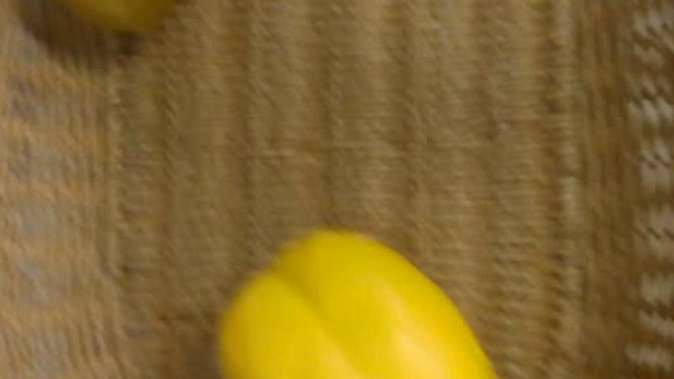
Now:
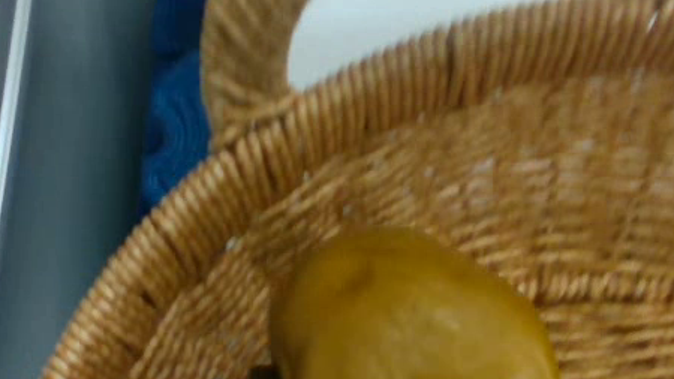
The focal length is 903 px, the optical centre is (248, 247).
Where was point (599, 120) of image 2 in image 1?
out of view
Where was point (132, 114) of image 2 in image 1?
out of view
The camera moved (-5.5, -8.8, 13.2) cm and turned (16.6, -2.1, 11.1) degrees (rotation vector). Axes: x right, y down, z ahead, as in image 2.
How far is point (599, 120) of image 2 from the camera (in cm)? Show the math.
In image 1: out of view, so can't triangulate
Depth: about 21.6 cm
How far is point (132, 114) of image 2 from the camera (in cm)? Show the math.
In image 1: out of view, so can't triangulate
Depth: about 65.6 cm
